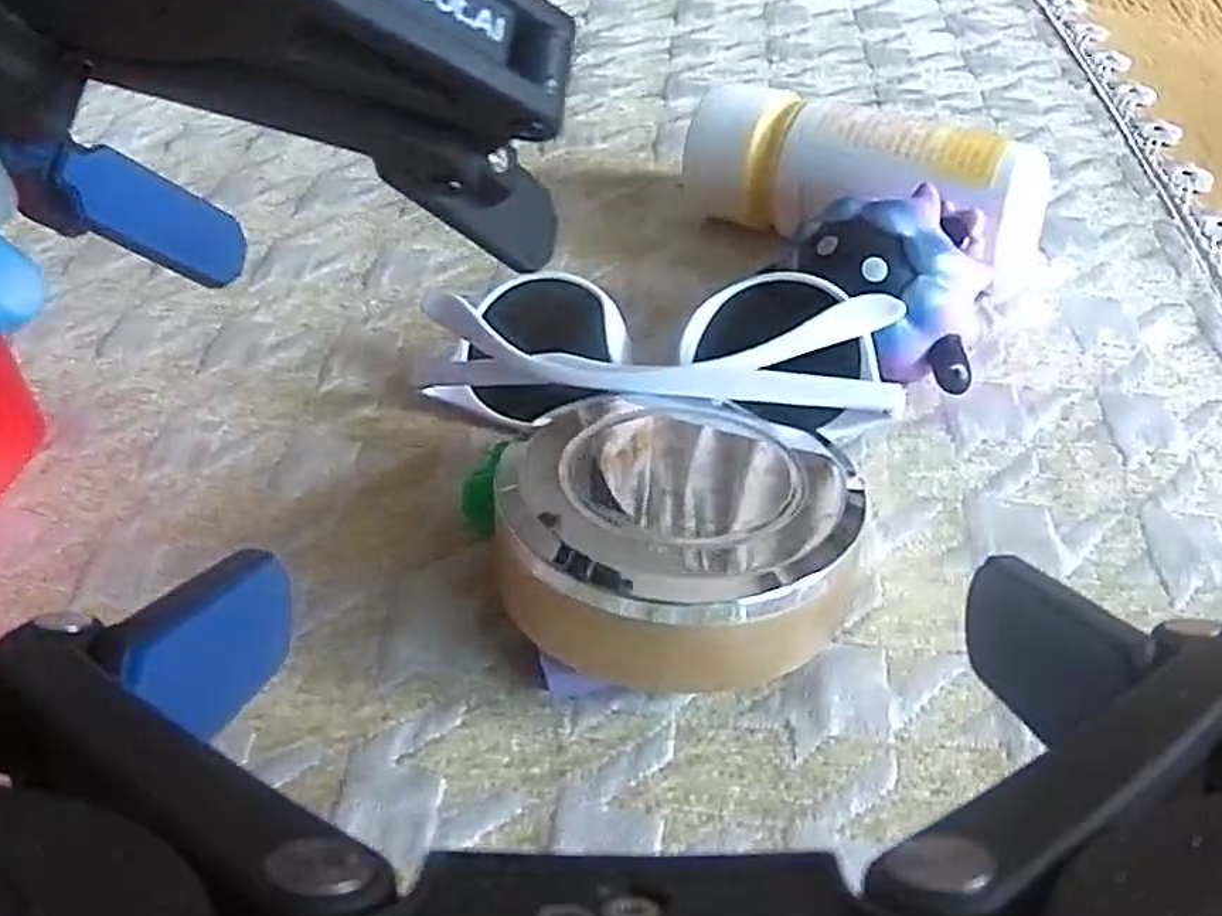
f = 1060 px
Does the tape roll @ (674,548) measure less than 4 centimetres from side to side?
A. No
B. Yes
A
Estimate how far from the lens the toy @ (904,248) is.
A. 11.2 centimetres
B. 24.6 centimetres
B
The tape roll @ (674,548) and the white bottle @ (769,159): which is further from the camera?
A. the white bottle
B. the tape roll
A
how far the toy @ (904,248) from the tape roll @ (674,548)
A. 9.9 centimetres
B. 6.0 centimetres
A
